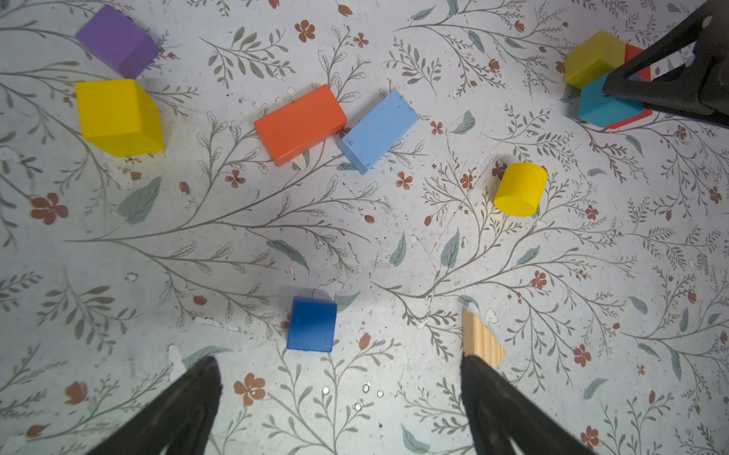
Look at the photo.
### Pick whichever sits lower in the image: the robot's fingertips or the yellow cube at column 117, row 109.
The robot's fingertips.

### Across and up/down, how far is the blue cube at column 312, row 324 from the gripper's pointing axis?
Left by 1.9 cm, then down by 4.2 cm.

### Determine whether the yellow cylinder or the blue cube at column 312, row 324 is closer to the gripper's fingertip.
The blue cube.

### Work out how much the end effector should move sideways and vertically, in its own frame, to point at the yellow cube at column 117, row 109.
Left by 12.4 cm, then up by 7.8 cm.

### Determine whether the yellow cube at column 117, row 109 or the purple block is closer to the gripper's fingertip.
The yellow cube.

